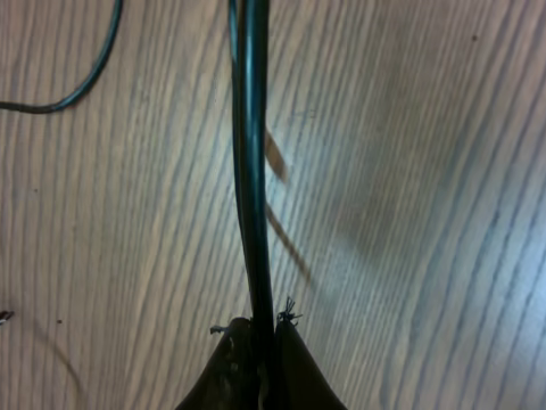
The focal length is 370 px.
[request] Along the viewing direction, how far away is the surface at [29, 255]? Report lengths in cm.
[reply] Approx. 26.1 cm
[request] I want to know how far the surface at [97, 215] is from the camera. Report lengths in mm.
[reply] Approx. 246 mm
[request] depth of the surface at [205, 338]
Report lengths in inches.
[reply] Approx. 9.5 in
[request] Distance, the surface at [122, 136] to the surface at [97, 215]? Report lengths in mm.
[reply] Approx. 57 mm
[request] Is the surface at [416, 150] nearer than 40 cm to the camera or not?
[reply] Yes
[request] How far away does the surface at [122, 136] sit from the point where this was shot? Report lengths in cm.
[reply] Approx. 23.5 cm
